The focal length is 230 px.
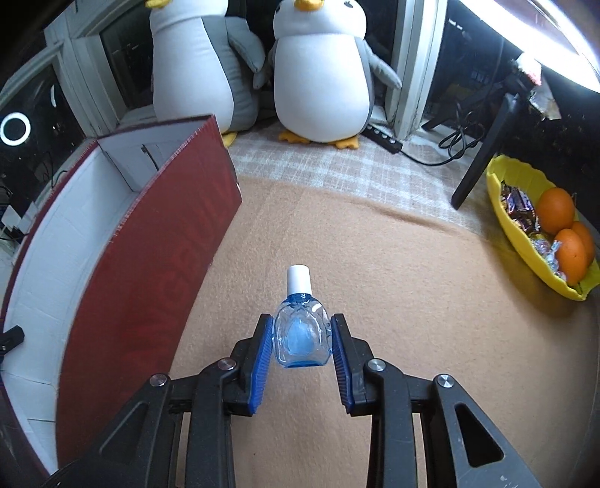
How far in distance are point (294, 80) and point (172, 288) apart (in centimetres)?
23.9

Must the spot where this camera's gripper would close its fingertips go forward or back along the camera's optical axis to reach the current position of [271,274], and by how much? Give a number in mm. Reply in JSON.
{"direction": "forward", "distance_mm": 62}

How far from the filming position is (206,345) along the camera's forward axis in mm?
164

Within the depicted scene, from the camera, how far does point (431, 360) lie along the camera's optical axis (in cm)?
15.1

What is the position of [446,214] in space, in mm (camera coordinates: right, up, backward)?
(162, 51, -218)

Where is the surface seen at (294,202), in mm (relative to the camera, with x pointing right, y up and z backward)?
(-6, 58, -227)

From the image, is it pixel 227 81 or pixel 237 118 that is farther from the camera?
pixel 237 118

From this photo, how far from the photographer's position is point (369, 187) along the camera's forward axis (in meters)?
0.239

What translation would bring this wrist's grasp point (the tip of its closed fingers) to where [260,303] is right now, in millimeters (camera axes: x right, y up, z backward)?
(-33, 3, -51)

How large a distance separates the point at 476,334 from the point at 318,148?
0.276 meters

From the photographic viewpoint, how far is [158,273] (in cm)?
12.9

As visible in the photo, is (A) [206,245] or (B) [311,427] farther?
(A) [206,245]

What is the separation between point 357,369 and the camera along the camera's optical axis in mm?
77

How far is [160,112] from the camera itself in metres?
0.245

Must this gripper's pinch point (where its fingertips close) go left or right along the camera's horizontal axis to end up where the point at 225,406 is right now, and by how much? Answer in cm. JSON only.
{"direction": "left", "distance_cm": 2.6}

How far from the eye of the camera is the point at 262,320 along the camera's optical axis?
11.3 cm

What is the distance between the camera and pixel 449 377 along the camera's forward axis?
0.211 feet

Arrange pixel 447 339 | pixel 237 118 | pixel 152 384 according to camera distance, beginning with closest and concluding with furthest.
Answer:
pixel 152 384 → pixel 447 339 → pixel 237 118

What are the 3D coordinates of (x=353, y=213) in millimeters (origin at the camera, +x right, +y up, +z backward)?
(51, 47, -219)

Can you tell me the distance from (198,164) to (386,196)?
0.618 ft

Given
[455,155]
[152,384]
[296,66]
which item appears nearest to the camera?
[152,384]

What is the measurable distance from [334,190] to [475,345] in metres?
0.208

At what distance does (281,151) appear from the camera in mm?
273

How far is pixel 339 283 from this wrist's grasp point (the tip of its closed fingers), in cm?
6.7

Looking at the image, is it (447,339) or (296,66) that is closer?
(447,339)

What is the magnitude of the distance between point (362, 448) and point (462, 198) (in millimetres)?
267

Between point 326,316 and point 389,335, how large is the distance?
7.6 cm
